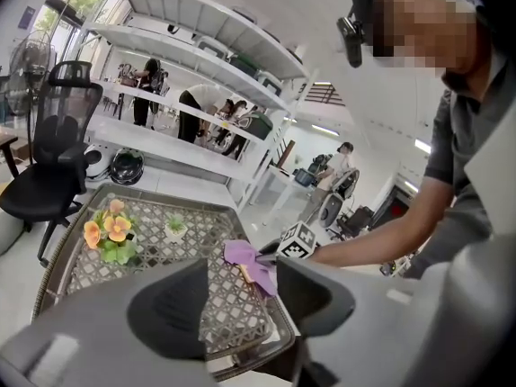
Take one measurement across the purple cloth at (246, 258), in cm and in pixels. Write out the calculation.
Real size ≈ 20.7 cm
Edges: (225, 241), (270, 278)
Size in the image = √((270 − 225)² + (278 − 241)²) = 58 px
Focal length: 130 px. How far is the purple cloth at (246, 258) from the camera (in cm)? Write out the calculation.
Distance = focal length × real size ÷ size in the image = 130 × 20.7 ÷ 58 = 46.4 cm
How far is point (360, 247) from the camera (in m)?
0.248
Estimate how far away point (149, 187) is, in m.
1.226
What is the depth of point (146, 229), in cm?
38.9
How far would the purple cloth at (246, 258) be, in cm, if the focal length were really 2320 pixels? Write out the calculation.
Distance = focal length × real size ÷ size in the image = 2320 × 20.7 ÷ 58 = 828.0 cm
